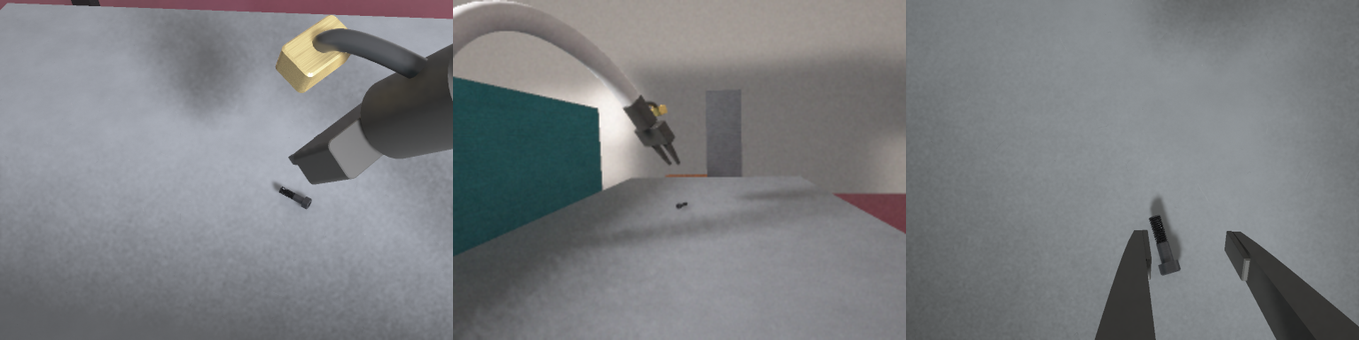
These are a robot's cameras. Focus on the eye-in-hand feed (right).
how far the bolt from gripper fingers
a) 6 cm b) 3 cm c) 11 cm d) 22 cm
c
